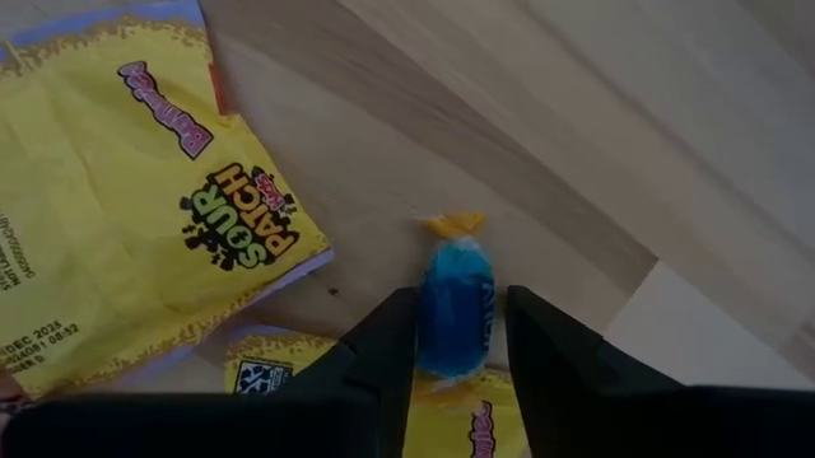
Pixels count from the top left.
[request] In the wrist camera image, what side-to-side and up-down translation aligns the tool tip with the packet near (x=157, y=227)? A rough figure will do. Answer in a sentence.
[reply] Move 65 mm left and 26 mm up.
